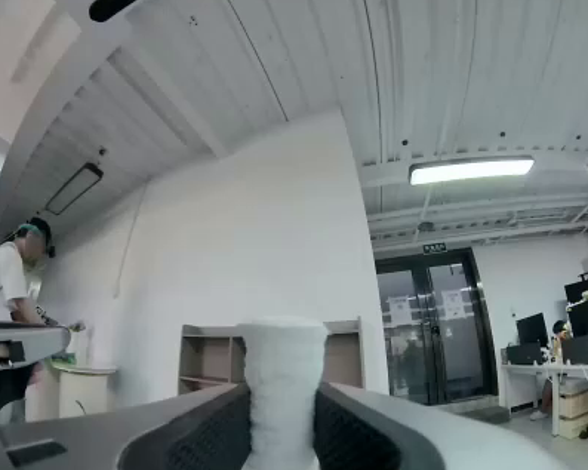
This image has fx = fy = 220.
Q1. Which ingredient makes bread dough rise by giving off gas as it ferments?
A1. Yeast

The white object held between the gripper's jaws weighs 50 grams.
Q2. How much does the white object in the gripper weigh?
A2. 50 grams

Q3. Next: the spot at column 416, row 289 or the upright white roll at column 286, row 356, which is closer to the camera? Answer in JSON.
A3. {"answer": "upright white roll at column 286, row 356"}

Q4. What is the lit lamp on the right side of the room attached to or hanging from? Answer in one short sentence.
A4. The lit lamp is up at the ceiling.

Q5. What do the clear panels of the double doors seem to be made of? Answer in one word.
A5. Glass

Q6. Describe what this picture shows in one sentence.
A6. A gripper holds a white, roll-like object in a white-walled room, with a person at the left, dark-framed double doors, and a desk with monitors at the right.

